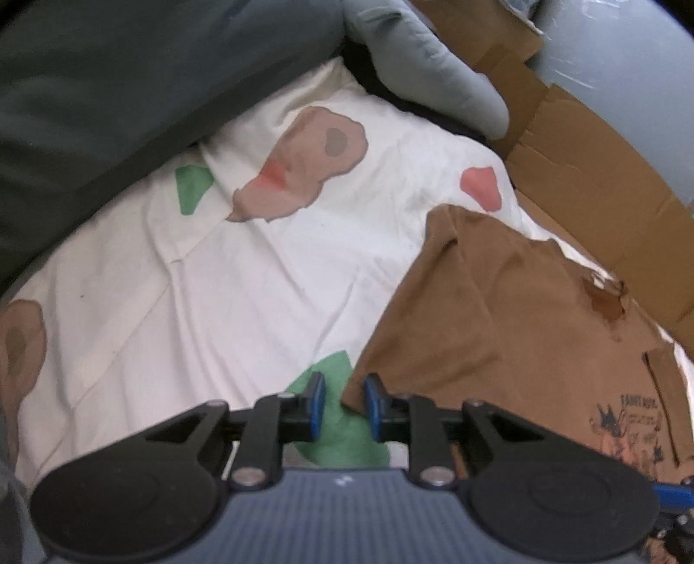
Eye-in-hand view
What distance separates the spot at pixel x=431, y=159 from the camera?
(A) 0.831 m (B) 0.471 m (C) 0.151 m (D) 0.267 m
(D) 0.267 m
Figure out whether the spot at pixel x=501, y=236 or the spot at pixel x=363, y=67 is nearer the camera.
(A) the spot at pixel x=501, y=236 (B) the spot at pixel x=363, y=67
(A) the spot at pixel x=501, y=236
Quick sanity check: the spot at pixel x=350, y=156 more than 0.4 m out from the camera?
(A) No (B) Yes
(A) No
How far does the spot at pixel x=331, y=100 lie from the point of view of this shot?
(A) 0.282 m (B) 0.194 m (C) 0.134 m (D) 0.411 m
(A) 0.282 m
